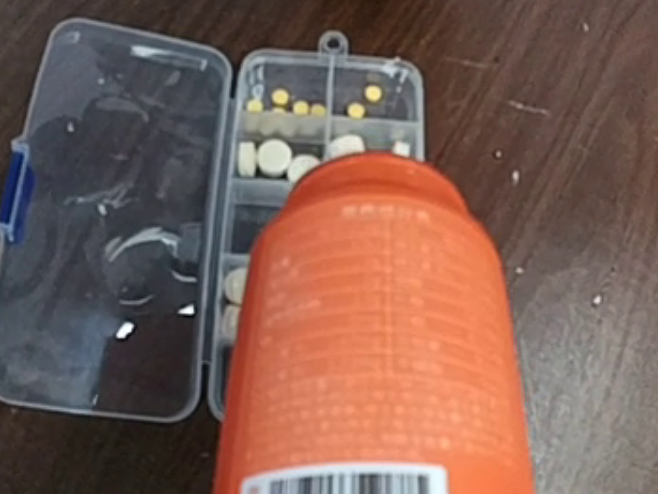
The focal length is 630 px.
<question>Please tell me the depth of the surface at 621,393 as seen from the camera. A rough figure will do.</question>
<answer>It's roughly 21 centimetres from the lens.</answer>
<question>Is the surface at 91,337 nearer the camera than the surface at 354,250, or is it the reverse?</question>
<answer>Should be the surface at 354,250.</answer>
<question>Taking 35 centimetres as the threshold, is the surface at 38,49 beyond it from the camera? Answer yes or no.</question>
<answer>No</answer>
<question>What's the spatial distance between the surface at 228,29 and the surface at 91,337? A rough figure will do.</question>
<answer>I'd say 13 centimetres.</answer>
